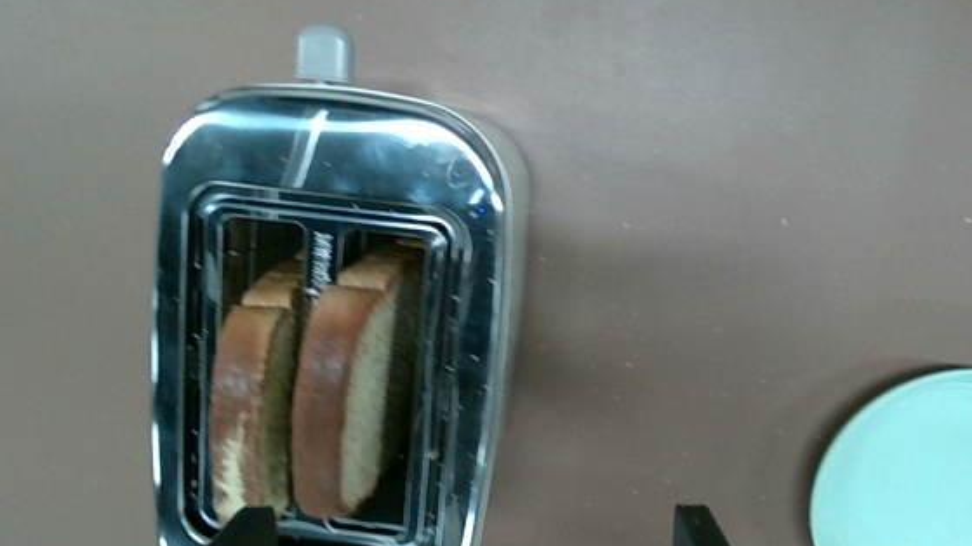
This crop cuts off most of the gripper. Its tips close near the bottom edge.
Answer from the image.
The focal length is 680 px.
<question>Report the horizontal and vertical correction that brings the gripper in line with the bread slice at (353, 379).
(A) 54 millimeters to the right and 10 millimeters up
(B) 54 millimeters to the left and 10 millimeters up</question>
<answer>B</answer>
<question>Up or down from the gripper's aim in the wrist cam: how far to the toaster at (319, 169)?
(A) 91 millimeters down
(B) 91 millimeters up</question>
<answer>B</answer>
<question>Relative to the hand, does the toaster at (319, 169) fall on the left or right?
(A) right
(B) left</question>
<answer>B</answer>
